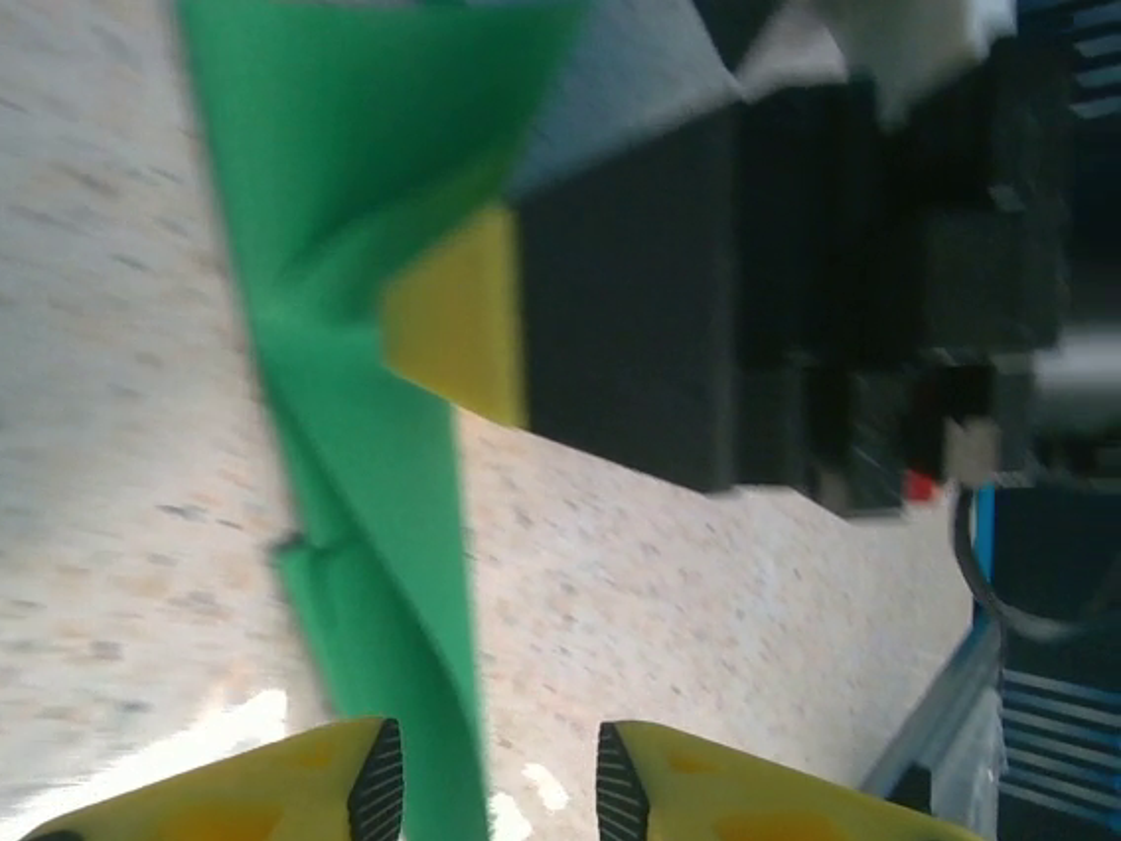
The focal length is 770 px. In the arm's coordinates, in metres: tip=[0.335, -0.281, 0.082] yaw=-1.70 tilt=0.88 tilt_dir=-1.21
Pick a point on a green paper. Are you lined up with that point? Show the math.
Green paper: at (364, 127)
Spot straight below the gripper: (220, 630)
Offset right in the picture ≈ 0.029 m
Offset up in the picture ≈ 0.095 m
Picture right, in the arm's axes = (cos(yaw), sin(yaw)) = (cos(-1.70), sin(-1.70)) = (-0.129, -0.992)
Picture up, in the arm's axes = (-sin(yaw), cos(yaw)) = (0.992, -0.129)
Move = offset right × picture right + offset up × picture up = 0.029 × (-0.129, -0.992) + 0.095 × (0.992, -0.129) = (0.090, -0.041) m
New position = tip + move = (0.335, -0.281) + (0.090, -0.041) = (0.425, -0.322) m
Distance to move = √(0.090² + (-0.041)²) = 0.099 m
Lined up (within 0.02 m)? 0.099 ≥ 0.02, so no
